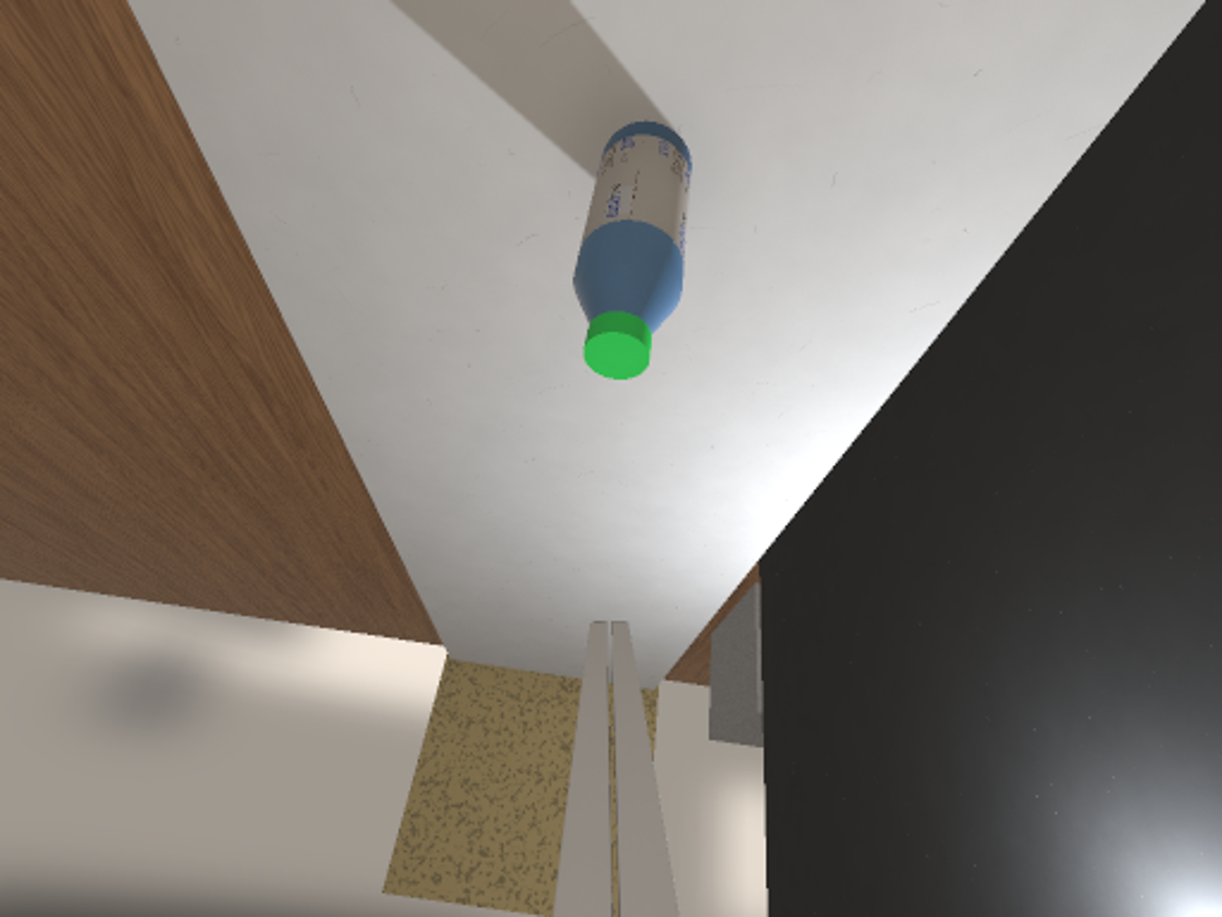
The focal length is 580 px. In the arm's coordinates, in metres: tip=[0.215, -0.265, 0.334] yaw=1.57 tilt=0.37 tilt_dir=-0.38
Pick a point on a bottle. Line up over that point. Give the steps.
Bottle: pixel (633, 247)
Going straight down, the gripper lands at: (684, 20)
Gap right in the picture ≈ -0.013 m
Gap up in the picture ≈ -0.048 m
Picture right, in the arm's axes = (cos(yaw), sin(yaw)) = (cos(1.57), sin(1.57)) = (0.001, 1.000)
Picture up, in the arm's axes = (-sin(yaw), cos(yaw)) = (-1.000, 0.001)
Move = gap right * picture right + gap up * picture up = -0.013 * (0.001, 1.000) + (-0.048) * (-1.000, 0.001) = (0.048, -0.013) m
Target = tip + move = (0.215, -0.265) + (0.048, -0.013) = (0.263, -0.278) m
Length of the move = sqrt(0.048^2 + (-0.013)^2) = 0.050 m
Lined up before the move (within 0.02 m)? 0.050 >= 0.02, so no
